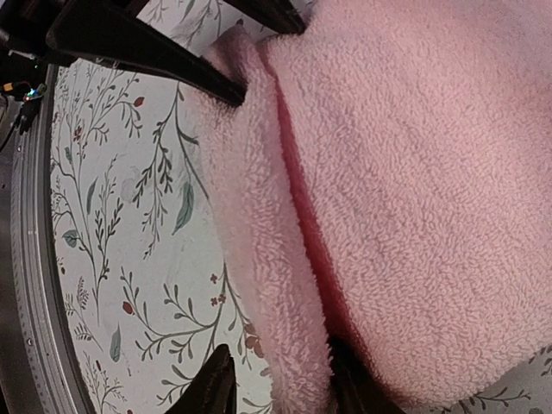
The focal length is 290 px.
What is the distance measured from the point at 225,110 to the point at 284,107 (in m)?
0.03

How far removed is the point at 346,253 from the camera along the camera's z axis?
90 millimetres

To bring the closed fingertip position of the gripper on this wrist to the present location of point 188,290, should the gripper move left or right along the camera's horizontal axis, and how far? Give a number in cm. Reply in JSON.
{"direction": "left", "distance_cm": 4.4}

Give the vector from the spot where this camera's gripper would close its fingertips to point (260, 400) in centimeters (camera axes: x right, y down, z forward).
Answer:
(-0.9, 3.3, 1.5)

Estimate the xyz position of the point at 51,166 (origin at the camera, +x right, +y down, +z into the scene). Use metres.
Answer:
(-0.235, -0.041, 0.242)

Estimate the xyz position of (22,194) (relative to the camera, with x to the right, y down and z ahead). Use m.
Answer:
(-0.335, -0.014, 0.286)

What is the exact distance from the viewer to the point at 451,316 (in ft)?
0.24

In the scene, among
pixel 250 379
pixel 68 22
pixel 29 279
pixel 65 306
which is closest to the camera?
pixel 68 22

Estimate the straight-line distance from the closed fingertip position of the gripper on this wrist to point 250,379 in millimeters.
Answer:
33

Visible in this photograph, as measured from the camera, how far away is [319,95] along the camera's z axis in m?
0.10

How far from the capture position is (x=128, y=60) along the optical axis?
0.266ft

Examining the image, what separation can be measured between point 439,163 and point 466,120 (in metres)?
0.02

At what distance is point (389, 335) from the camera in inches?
3.16

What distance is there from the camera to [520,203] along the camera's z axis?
67 millimetres

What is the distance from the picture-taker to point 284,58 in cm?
11.1

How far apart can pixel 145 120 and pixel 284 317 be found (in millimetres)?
148

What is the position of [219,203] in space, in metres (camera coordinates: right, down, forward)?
(-0.023, -0.001, 0.117)

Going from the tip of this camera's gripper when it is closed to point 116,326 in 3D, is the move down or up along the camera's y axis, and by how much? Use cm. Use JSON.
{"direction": "down", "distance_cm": 2.5}

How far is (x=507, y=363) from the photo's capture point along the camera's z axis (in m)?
0.06

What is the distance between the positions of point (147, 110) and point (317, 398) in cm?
17.8

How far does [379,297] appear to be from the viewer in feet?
0.27

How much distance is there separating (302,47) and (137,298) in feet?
0.51

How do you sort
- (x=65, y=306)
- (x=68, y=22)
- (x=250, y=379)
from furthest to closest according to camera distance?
(x=65, y=306) > (x=250, y=379) > (x=68, y=22)

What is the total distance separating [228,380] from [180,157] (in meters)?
0.11

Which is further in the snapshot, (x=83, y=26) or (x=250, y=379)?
(x=250, y=379)

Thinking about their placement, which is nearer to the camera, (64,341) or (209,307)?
(209,307)

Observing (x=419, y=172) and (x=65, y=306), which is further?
(x=65, y=306)
